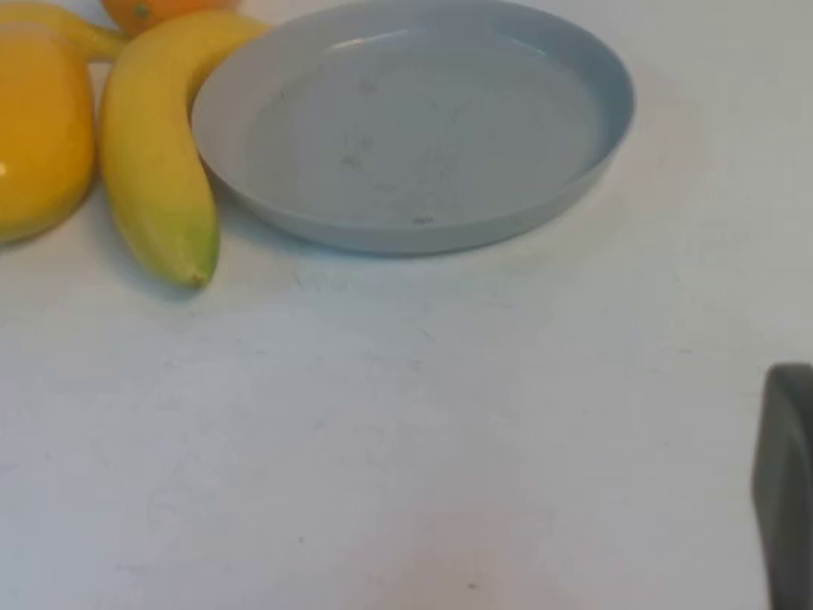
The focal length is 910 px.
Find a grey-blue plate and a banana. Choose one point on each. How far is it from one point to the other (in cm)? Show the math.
Grey-blue plate: at (598, 130), depth ≈ 36.3 cm
Banana: at (148, 151), depth ≈ 31.7 cm
Gap in the image plane ≈ 16.2 cm
Depth gap = 36.3 − 31.7 = 4.6 cm
Distance = √(gap in the image plane² + depth gap²) = √(16.2² + 4.6²) = 16.8 cm
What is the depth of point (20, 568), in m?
0.232
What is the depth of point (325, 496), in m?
0.247
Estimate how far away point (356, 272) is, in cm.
31.3
